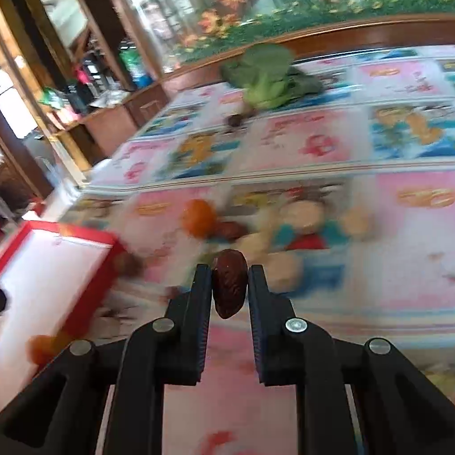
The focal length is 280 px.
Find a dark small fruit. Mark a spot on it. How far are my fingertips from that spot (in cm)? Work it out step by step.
Where the fingertips would meet: at (231, 276), depth ≈ 12.9 cm
Dark small fruit: at (231, 265), depth ≈ 11.5 cm
Forward = object depth − fingertip depth = 11.5 − 12.9 = -1.4 cm
Right of the fingertips ≈ 0.0 cm
Down from the fingertips ≈ -0.9 cm
Total distance = √(forward² + right² + down²) = √((-1.4)² + 0.0² + (-0.9)²) = 1.7 cm
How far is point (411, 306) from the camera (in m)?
0.122
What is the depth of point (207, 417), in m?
0.118
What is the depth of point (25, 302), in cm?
24.8
